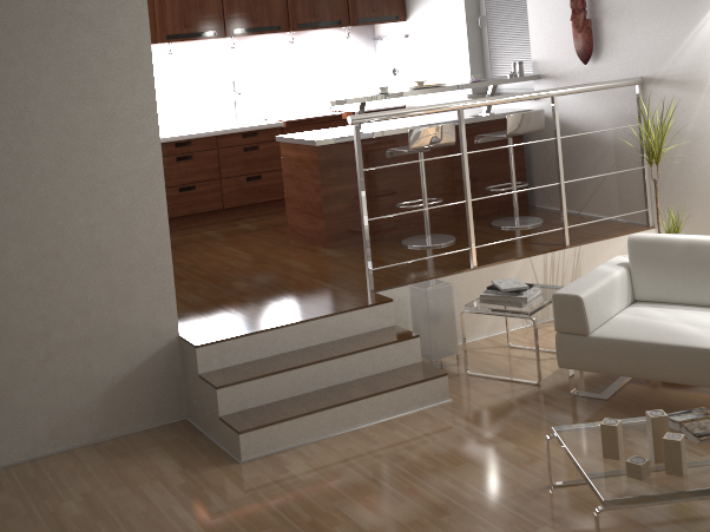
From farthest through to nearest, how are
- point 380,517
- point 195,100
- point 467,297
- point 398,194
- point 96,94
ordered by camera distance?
point 195,100 > point 398,194 > point 467,297 > point 96,94 > point 380,517

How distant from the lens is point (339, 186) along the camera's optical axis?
24.7 feet

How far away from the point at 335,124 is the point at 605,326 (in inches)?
174

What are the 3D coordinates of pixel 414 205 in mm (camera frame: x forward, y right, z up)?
(7386, 421, 427)

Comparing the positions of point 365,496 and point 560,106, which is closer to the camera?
point 365,496

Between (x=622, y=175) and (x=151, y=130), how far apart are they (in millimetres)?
3640

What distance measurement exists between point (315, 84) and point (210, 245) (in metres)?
2.53

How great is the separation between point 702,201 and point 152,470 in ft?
12.9

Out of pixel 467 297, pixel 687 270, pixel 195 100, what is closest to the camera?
pixel 687 270

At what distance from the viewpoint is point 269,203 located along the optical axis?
361 inches

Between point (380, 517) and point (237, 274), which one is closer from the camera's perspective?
point (380, 517)

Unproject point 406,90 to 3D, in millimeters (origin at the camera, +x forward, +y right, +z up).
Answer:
(7600, 384, 1294)

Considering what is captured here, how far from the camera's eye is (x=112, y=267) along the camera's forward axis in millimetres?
5476

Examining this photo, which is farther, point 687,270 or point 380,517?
point 687,270

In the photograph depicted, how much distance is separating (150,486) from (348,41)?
5947mm

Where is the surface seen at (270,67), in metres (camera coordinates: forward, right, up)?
(9.60, -0.80, 1.85)

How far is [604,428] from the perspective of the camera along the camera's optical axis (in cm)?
425

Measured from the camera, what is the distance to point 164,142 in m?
8.54

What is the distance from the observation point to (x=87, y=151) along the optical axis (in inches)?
209

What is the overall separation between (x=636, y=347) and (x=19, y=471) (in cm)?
307

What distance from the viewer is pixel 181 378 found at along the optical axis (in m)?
5.77

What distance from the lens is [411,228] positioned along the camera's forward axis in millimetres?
7875

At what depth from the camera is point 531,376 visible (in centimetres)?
598
